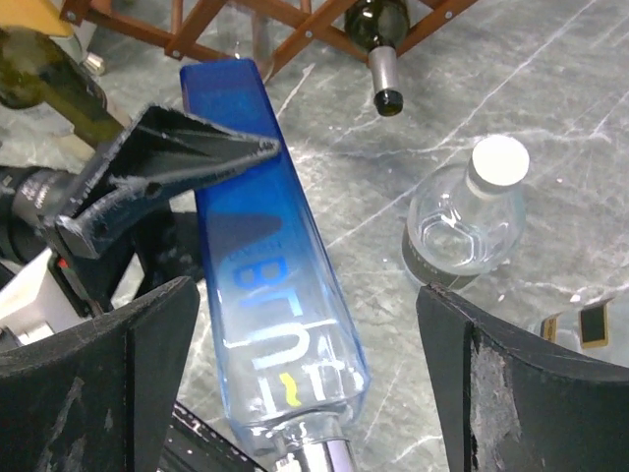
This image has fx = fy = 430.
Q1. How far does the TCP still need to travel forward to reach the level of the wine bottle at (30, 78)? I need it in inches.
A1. Around 9.9 in to go.

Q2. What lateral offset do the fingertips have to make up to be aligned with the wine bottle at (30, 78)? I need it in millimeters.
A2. 246 mm left or so.

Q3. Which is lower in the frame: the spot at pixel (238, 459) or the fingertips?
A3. In the frame, the spot at pixel (238, 459) appears lower than the fingertips.

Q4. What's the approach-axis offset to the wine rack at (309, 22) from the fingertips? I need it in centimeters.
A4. Roughly 38.8 cm ahead of the tips.

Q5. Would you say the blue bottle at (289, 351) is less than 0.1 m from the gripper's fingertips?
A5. Yes

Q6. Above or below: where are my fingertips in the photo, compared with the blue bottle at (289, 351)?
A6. In the photo, the fingertips are above the blue bottle at (289, 351).

